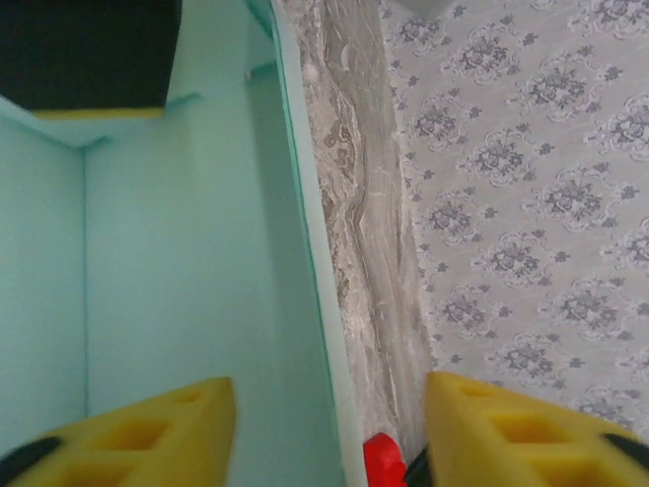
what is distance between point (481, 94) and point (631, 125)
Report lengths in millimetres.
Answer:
146 millimetres
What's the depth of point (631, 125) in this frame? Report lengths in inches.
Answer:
14.7 inches
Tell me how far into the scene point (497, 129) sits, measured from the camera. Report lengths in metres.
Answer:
0.439 metres
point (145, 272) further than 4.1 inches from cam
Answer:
yes
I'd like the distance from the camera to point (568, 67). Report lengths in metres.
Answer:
0.396 metres
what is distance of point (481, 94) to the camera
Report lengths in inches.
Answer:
17.5 inches
